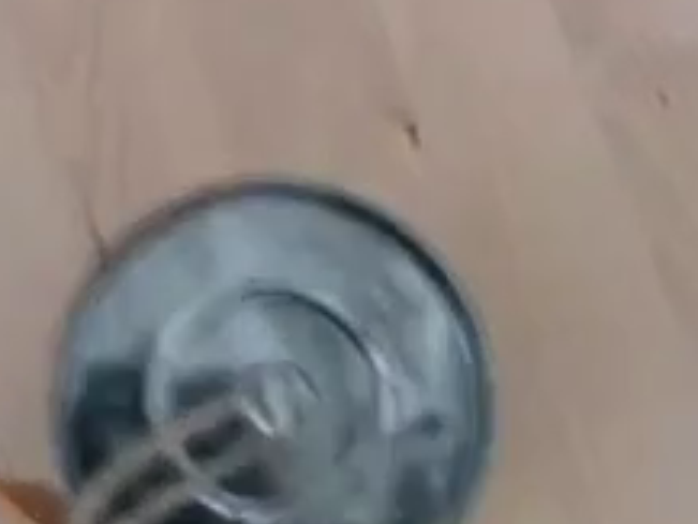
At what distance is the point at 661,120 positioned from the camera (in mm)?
290

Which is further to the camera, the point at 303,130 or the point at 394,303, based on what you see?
the point at 303,130

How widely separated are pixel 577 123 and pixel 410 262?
12.2cm

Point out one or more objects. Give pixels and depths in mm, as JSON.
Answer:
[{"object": "holder", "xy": [275, 403], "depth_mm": 173}]

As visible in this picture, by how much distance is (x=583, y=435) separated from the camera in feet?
0.895

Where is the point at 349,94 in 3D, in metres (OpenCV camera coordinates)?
(-0.001, -0.044, 0.276)

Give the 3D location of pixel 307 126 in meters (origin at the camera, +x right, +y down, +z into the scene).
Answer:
(-0.012, -0.035, 0.273)

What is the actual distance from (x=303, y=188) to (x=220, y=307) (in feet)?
0.082

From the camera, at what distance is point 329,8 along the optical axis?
0.279m

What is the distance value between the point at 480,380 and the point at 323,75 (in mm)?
121

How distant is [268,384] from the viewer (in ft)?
0.568

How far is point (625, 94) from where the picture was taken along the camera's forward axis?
28.9 centimetres

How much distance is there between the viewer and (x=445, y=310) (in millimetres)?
181

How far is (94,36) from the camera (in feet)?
0.875

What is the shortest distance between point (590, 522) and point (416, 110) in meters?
0.115

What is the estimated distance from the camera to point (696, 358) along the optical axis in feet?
0.922
